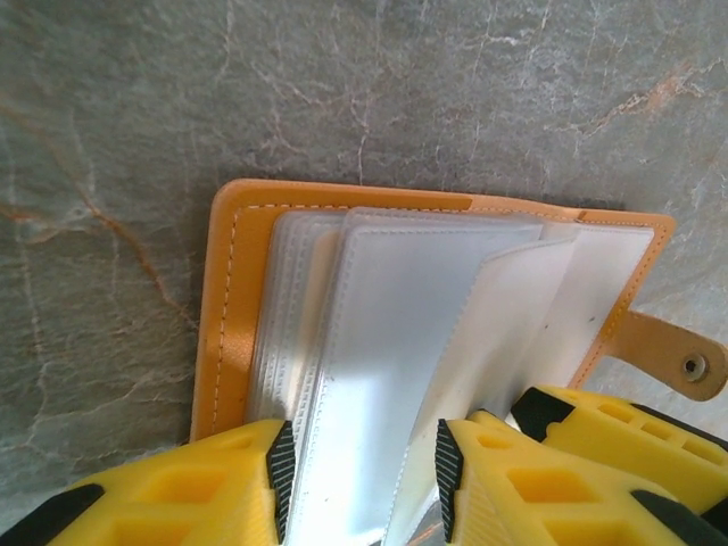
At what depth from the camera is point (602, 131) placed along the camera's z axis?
0.412ft

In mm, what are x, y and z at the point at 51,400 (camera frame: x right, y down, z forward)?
(-52, 22, 75)

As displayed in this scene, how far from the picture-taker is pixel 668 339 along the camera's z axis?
0.516ft

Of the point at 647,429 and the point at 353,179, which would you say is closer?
the point at 353,179

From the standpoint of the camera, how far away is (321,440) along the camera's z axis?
9.8cm

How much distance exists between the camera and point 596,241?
13.1cm

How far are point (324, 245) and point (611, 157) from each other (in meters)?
0.104

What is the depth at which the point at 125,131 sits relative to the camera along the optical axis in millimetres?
64

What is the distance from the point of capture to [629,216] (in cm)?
13.9

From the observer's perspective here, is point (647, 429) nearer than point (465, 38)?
No

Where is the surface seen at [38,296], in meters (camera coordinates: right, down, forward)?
(-0.049, 0.003, 0.067)

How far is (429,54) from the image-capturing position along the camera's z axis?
85mm

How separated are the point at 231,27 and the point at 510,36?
60 millimetres

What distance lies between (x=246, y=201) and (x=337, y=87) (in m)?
0.026

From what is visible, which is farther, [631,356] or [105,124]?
[631,356]

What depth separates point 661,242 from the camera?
0.522ft
